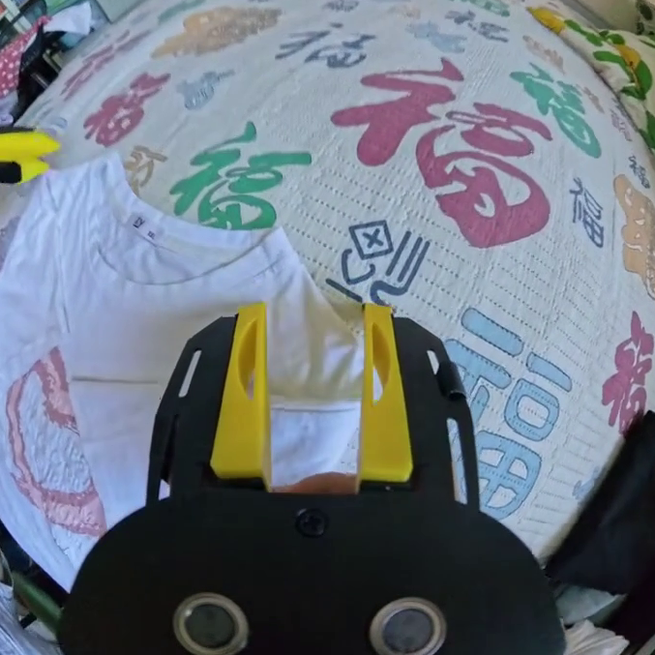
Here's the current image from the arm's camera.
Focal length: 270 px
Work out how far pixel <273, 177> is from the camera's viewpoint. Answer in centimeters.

Roughly 17.4 cm.

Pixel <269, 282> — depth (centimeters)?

Roughly 16.8 cm.

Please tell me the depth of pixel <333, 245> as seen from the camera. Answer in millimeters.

Roughly 170 mm.

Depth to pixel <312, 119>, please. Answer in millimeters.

Roughly 179 mm.

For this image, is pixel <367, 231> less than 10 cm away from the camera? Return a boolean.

False

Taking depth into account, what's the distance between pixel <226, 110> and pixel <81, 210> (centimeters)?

Roughly 17.1 cm.

